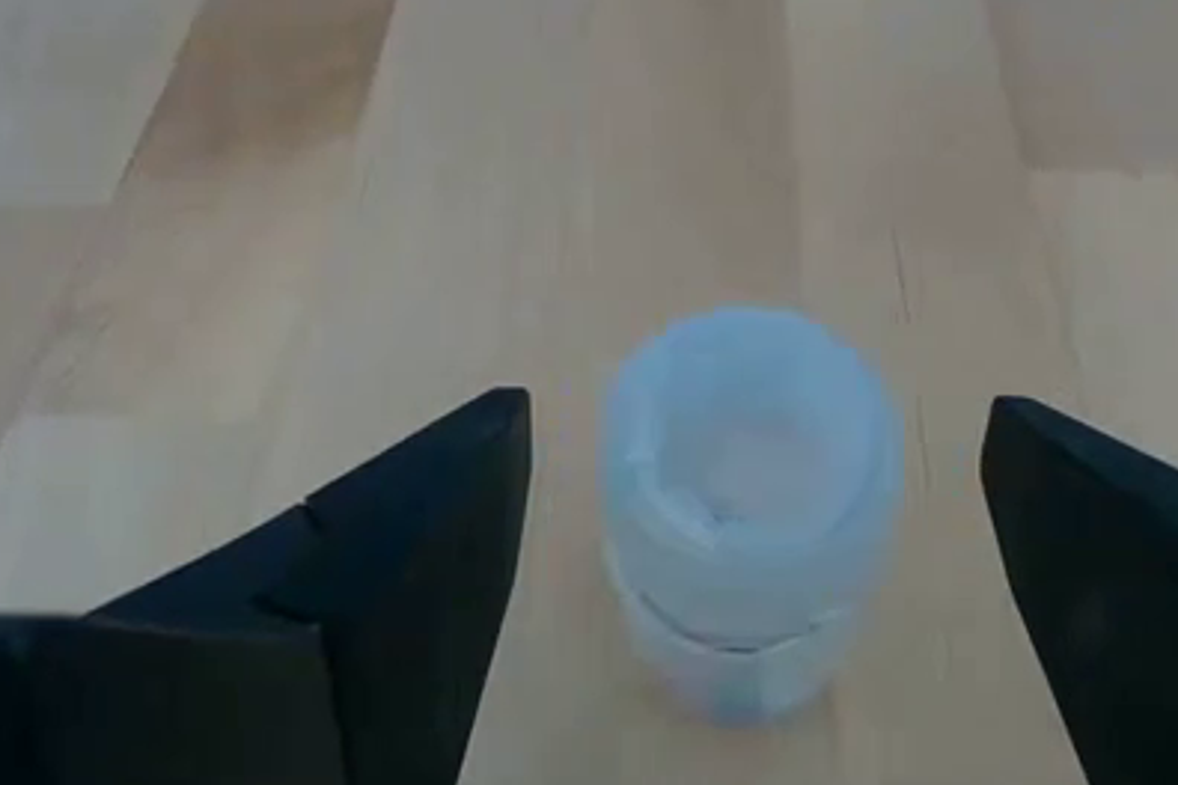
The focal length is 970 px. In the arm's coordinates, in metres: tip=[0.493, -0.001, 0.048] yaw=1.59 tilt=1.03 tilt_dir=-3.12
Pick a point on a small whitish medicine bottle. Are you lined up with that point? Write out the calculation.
Small whitish medicine bottle: pixel (751, 509)
Spot straight below the gripper: (764, 442)
Gap right in the picture ≈ -0.002 m
Gap up in the picture ≈ -0.010 m
Picture right, in the arm's axes = (cos(yaw), sin(yaw)) = (cos(1.59), sin(1.59)) = (-0.019, 1.000)
Picture up, in the arm's axes = (-sin(yaw), cos(yaw)) = (-1.000, -0.019)
Move = gap right · picture right + gap up · picture up = -0.002 · (-0.019, 1.000) + (-0.010) · (-1.000, -0.019) = (0.010, -0.002) m
Goal = tip + move = (0.493, -0.001) + (0.010, -0.002) = (0.503, -0.003) m
Length of the move = √(0.010² + (-0.002)²) = 0.010 m
Lined up (within 0.02 m)? 0.010 < 0.02, so yes
